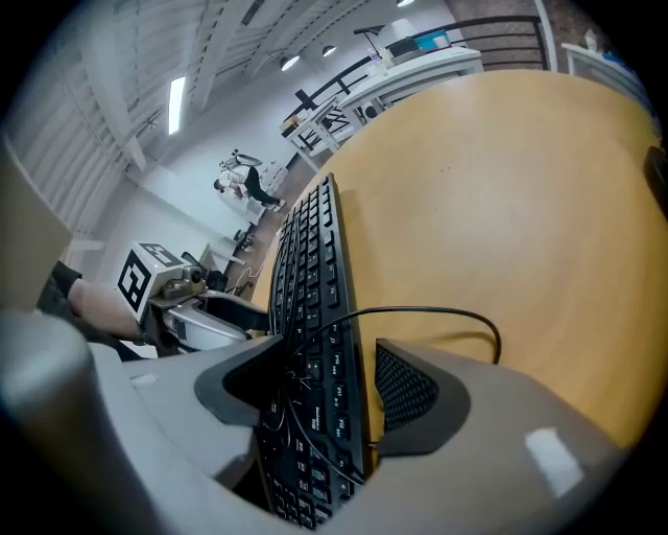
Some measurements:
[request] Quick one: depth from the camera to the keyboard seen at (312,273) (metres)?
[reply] Roughly 0.142 m.
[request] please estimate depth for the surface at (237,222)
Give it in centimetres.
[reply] 343.7 cm.
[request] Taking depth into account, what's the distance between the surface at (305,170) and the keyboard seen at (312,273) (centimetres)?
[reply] 355.9 cm or so.
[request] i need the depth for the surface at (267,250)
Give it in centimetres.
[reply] 243.2 cm, roughly.
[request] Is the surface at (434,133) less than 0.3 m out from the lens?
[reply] Yes
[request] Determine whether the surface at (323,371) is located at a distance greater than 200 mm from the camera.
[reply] No
